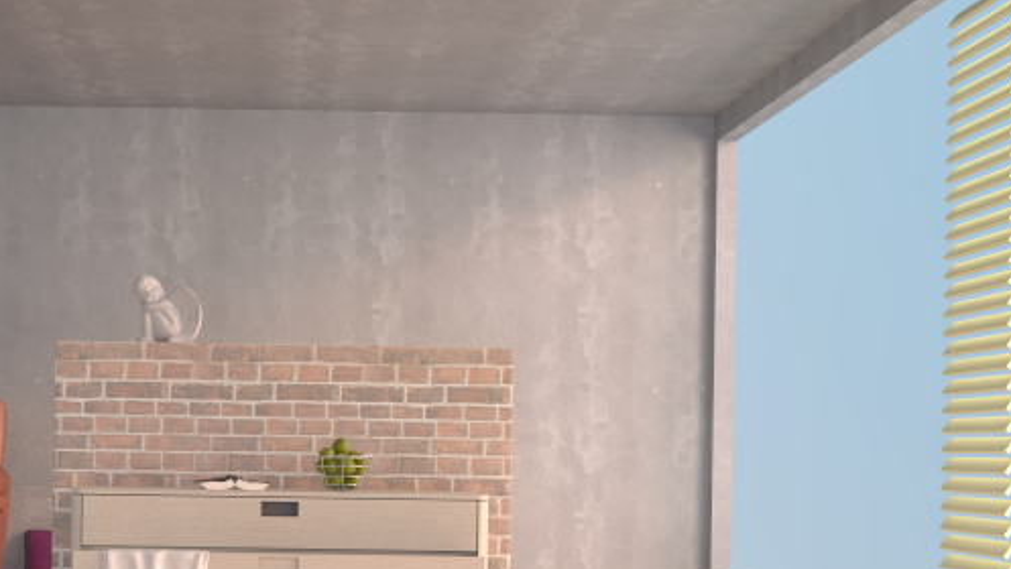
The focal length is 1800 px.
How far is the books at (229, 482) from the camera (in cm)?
527.7
